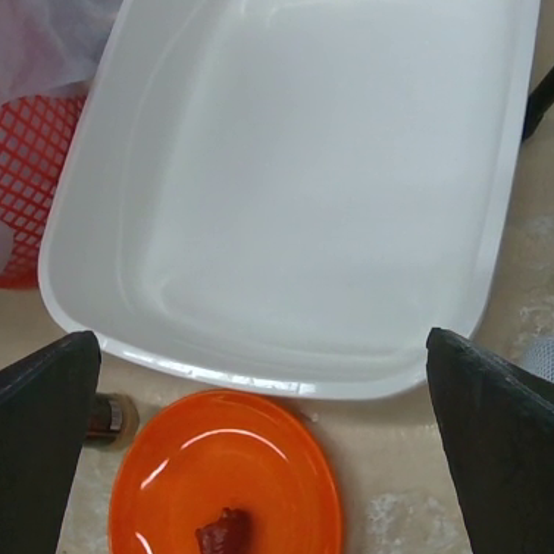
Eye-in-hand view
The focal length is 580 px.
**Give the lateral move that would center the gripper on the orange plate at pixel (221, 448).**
left: 2.5 cm

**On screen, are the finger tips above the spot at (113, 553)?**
yes

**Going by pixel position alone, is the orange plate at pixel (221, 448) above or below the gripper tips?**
below

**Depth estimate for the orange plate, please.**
35.6 cm

